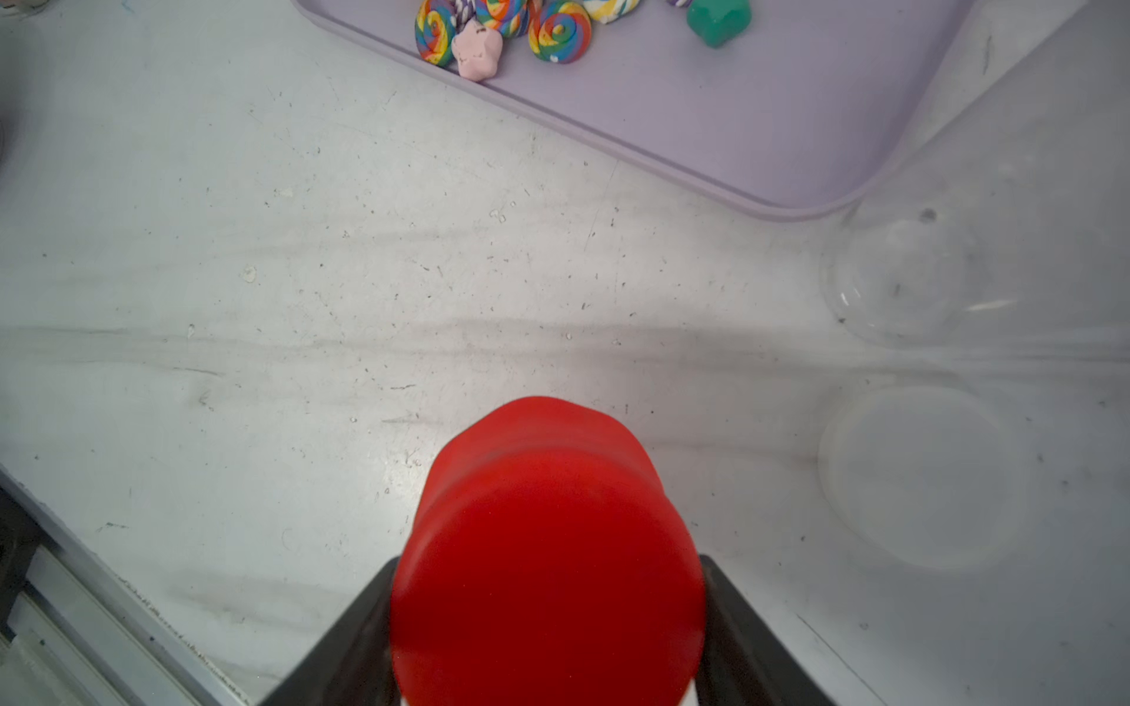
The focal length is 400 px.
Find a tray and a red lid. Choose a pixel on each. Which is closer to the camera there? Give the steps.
Tray: pixel (796, 123), depth ≈ 15.6 cm
Red lid: pixel (544, 537), depth ≈ 7.0 cm
Comparison: 7.0 < 15.6
Closer to the camera: red lid
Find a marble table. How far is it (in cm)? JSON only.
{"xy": [245, 305], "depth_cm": 21.8}
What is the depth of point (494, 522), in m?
0.069
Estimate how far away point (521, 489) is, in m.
0.070
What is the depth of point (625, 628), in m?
0.073
